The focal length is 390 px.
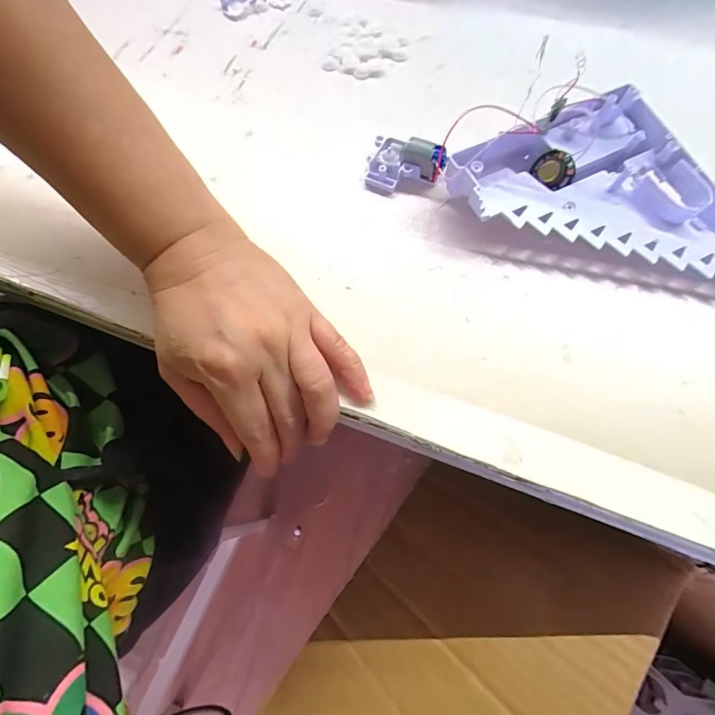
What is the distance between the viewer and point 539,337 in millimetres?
213

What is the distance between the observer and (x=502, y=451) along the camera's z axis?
19.3cm

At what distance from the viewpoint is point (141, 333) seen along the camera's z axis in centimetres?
22.7

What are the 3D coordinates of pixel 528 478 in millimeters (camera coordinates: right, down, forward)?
(83, 59, 188)

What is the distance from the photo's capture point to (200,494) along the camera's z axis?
391mm

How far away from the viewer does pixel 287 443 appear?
0.21 m

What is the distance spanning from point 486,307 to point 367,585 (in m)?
0.23

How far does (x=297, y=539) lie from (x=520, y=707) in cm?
71.7

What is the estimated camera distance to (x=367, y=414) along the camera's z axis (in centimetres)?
20.3

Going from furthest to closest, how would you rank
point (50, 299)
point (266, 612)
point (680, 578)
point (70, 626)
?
point (266, 612) > point (50, 299) > point (680, 578) > point (70, 626)

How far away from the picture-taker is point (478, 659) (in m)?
0.23

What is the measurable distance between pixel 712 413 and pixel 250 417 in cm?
23.1

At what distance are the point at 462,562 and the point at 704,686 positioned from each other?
251mm

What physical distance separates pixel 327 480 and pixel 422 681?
659mm

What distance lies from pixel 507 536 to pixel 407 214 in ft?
0.76

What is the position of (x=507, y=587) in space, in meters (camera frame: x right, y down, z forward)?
(0.097, 0.149, 0.250)

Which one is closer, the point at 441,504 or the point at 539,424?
the point at 539,424

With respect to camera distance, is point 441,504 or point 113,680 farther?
point 441,504

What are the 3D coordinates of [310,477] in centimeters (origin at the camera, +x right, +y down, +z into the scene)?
(-10.9, 27.6, 88.9)

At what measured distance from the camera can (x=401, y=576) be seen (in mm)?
290

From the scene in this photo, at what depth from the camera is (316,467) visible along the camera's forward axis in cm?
88.8

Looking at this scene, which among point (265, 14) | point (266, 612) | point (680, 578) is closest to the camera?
point (680, 578)

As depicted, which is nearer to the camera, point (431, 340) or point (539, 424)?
point (539, 424)
